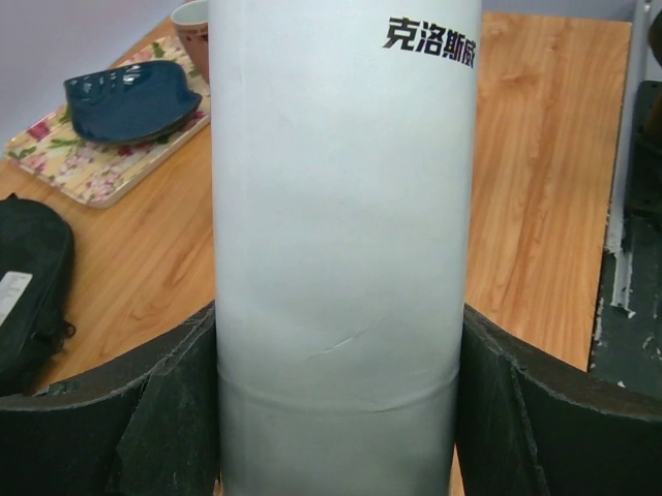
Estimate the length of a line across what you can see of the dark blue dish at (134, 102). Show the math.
Real size: about 15.0 cm
Edge pixels: (71, 118), (190, 90)
Size in pixels = sqrt((190 - 71)^2 + (118 - 90)^2) = 122 px
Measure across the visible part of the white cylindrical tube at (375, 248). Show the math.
Real size: about 5.5 cm
Edge pixels: (215, 248), (465, 248)
Size in pixels = 465 - 215 = 250 px
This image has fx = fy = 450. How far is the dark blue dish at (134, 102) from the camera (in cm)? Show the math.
Depth = focal length * real size / size in pixels = 450 * 15.0 / 122 = 55.3 cm
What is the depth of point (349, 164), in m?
0.082
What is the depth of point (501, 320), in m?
0.359
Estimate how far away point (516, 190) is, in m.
0.437
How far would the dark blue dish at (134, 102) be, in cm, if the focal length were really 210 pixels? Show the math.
Depth = focal length * real size / size in pixels = 210 * 15.0 / 122 = 25.8 cm
